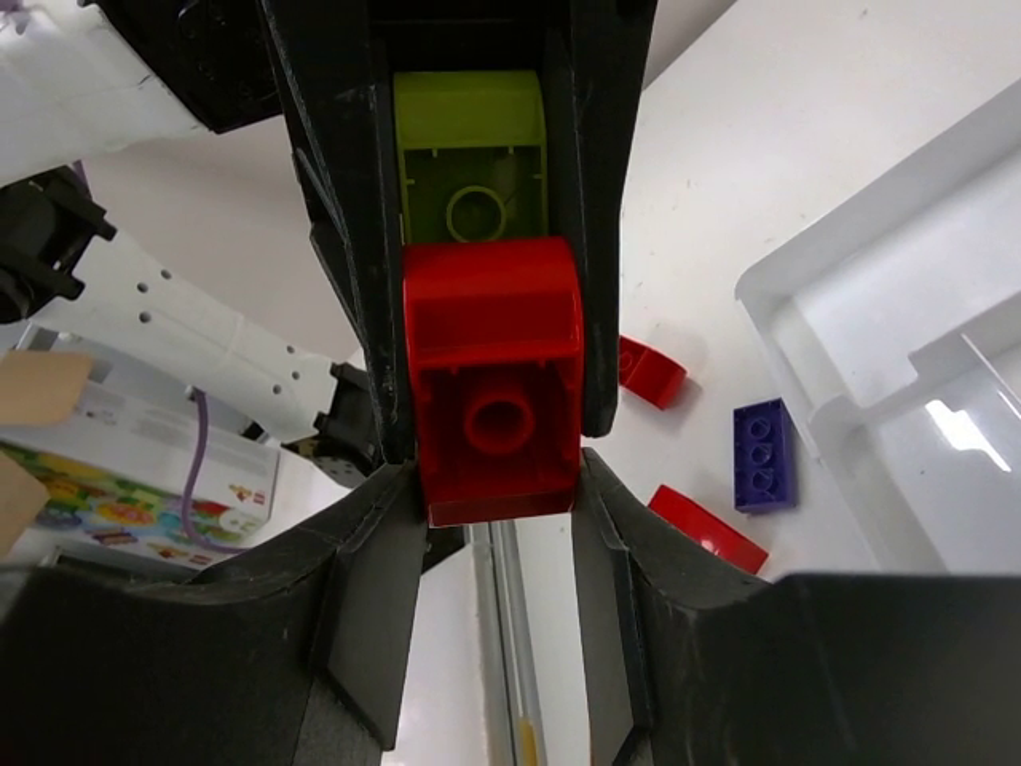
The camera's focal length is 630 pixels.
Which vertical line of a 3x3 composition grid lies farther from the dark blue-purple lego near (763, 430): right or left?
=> left
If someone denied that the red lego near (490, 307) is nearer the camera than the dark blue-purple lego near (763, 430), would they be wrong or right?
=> wrong
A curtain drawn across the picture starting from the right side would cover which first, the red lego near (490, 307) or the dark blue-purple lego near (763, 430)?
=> the dark blue-purple lego
